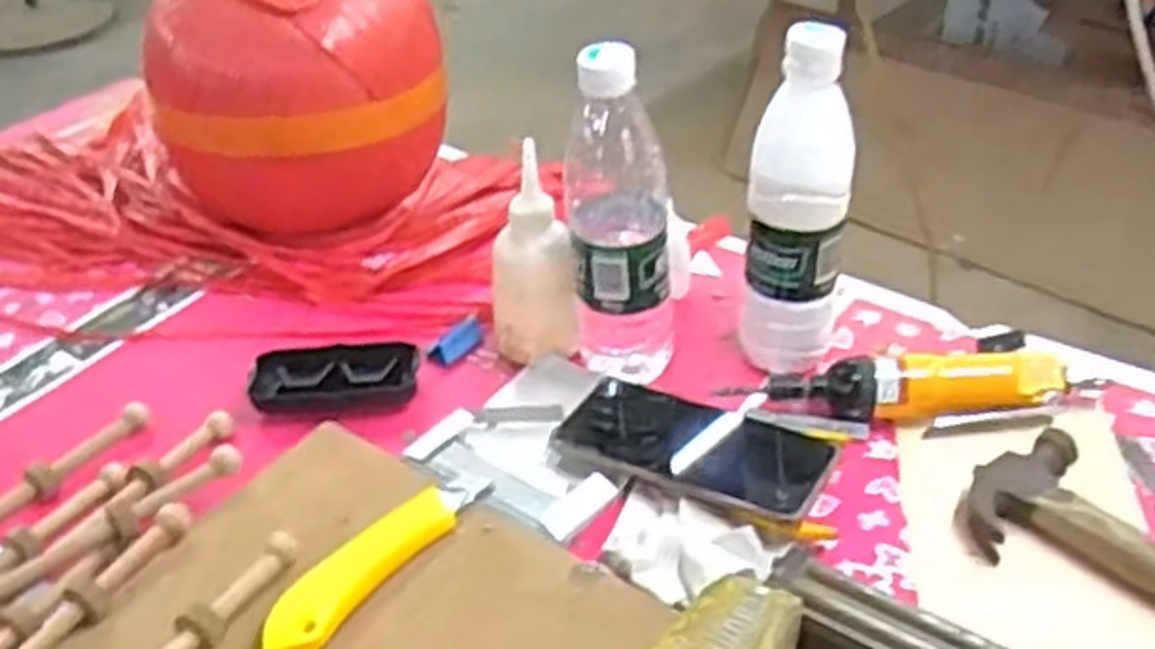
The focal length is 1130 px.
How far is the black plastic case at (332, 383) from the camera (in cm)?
75.3
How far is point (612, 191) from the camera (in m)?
0.688
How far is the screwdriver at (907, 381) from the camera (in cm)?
71.4
